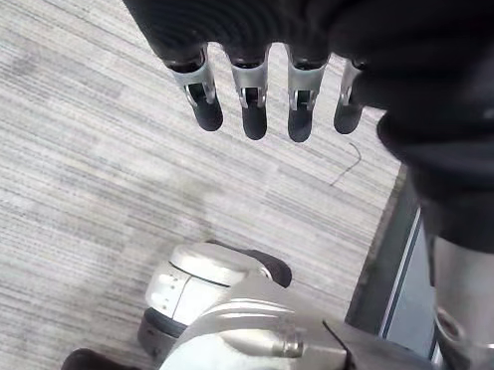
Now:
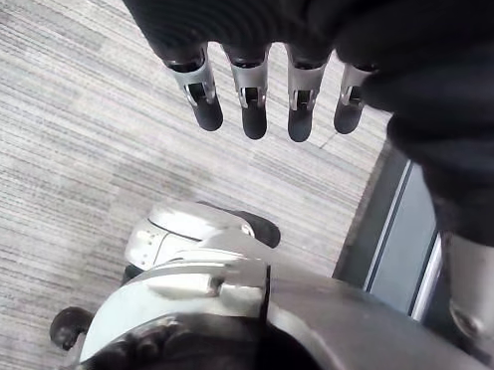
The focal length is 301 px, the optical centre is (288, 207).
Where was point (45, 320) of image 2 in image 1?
[55, 362]
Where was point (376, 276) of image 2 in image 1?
[393, 318]
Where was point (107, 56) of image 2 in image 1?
[125, 103]
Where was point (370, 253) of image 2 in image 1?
[385, 294]
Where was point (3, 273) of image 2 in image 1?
[17, 314]
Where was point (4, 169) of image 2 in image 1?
[24, 212]
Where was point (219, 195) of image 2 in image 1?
[230, 234]
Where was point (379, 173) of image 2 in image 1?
[392, 210]
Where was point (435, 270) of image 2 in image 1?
hidden
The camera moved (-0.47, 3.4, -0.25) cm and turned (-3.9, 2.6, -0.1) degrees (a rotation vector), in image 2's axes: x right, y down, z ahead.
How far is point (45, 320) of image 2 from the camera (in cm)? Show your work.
In image 1: (55, 362)
Lens distortion: small
Corrected for the turn = (55, 362) rotated by (3.9, -2.6, 0.1) degrees = (40, 342)
Disparity in y = 342 - 320 = 22 px
Pixels from centre = 342 - 207 = 135 px
Depth = (focal length * move down - pixels from centre * move ahead) / disparity = (301 * 3.4 - 135 * (-0.25)) / 22 = (1023.4 - (-33.75)) / 22 = 1057.15 / 22 = 48.1 cm
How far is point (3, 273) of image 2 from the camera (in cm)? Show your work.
In image 1: (17, 314)
Lens distortion: small
Corrected for the turn = (17, 314) rotated by (3.9, -2.6, 0.1) degrees = (-3, 295)
Disparity in y = 295 - 273 = 22 px
Pixels from centre = 295 - 207 = 88 px
Depth = (focal length * move down - pixels from centre * move ahead) / disparity = (301 * 3.4 - 88 * (-0.25)) / 22 = (1023.4 - (-22)) / 22 = 1045.4 / 22 = 47.5 cm
